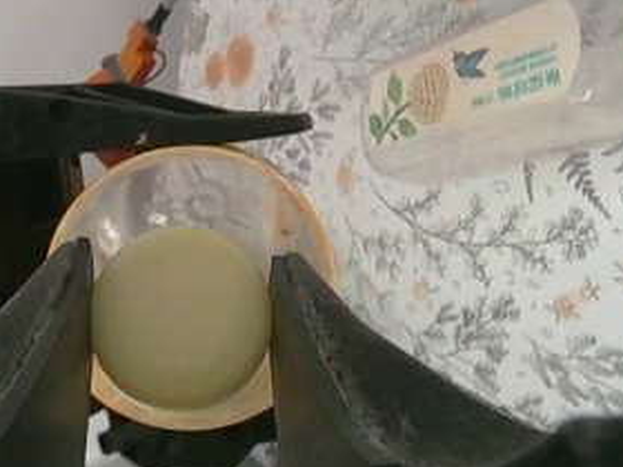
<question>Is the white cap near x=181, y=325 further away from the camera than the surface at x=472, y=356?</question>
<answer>nope</answer>
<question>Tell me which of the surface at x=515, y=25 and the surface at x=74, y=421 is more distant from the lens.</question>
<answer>surface at x=515, y=25</answer>
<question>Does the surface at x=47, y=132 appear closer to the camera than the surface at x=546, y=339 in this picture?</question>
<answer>yep</answer>
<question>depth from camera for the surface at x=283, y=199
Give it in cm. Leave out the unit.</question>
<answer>17.1</answer>
